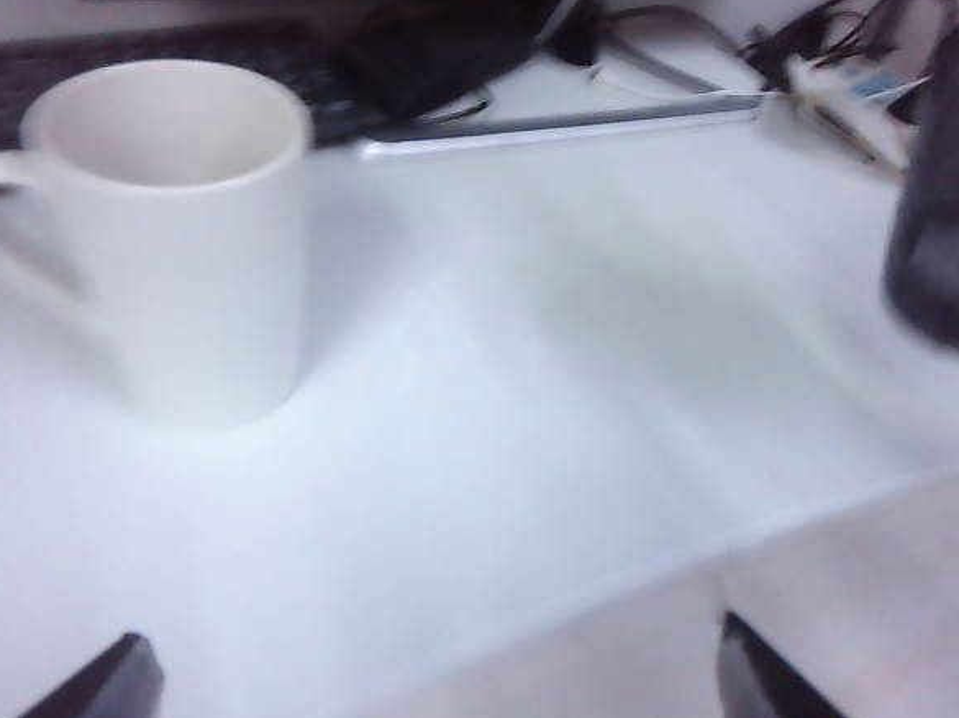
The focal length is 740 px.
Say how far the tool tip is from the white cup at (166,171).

25.7 cm

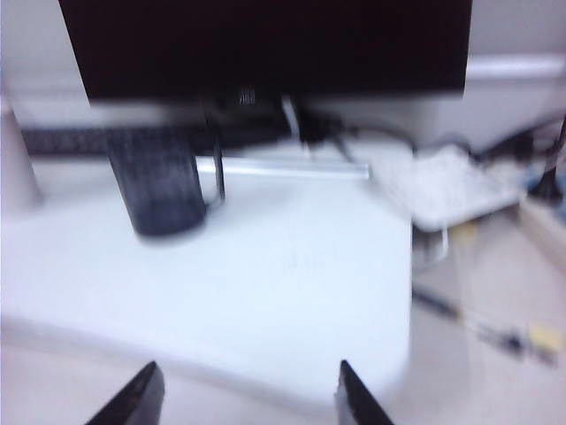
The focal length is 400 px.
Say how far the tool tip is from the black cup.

29.9 cm

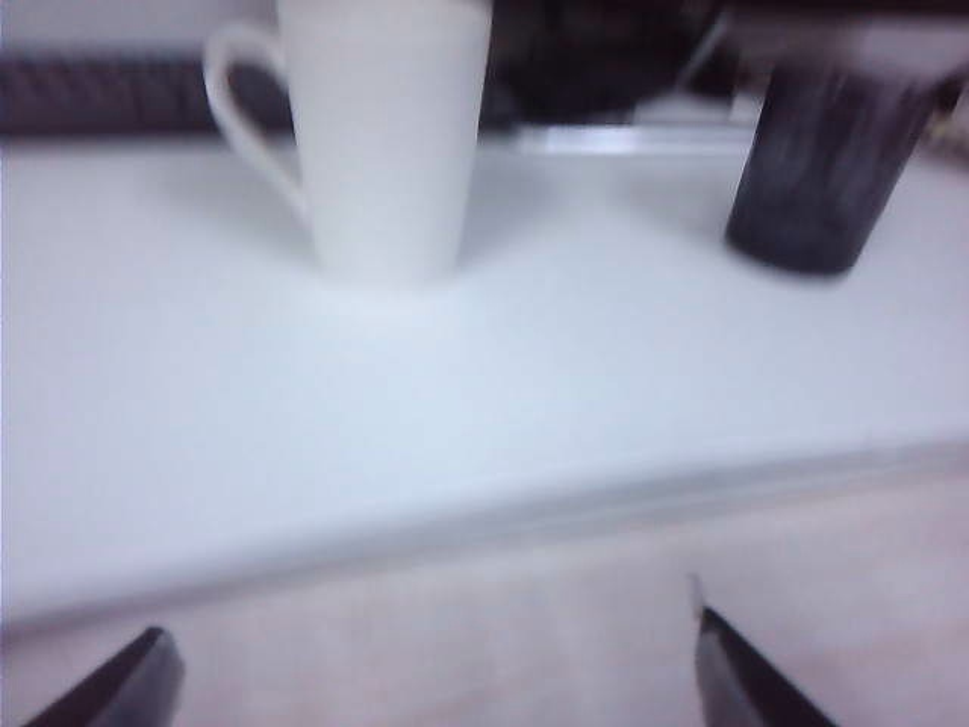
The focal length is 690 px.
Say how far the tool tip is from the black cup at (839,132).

32.2 cm

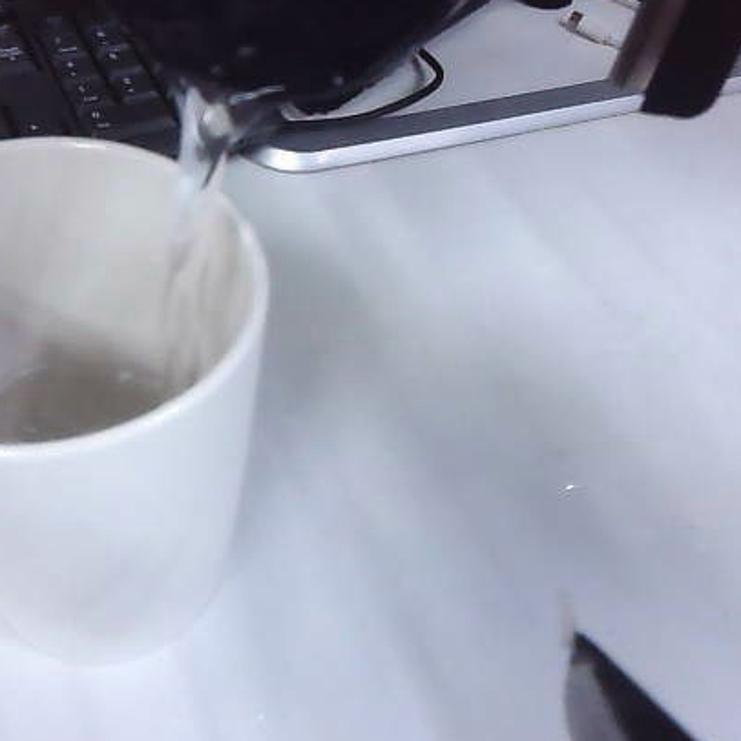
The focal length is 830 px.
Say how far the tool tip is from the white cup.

13.4 cm

